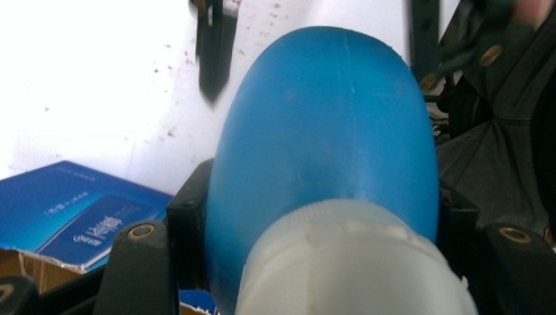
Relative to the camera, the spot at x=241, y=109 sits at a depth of 0.077 m.
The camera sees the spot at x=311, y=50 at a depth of 0.077 m.
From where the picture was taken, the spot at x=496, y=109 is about 0.438 m away.
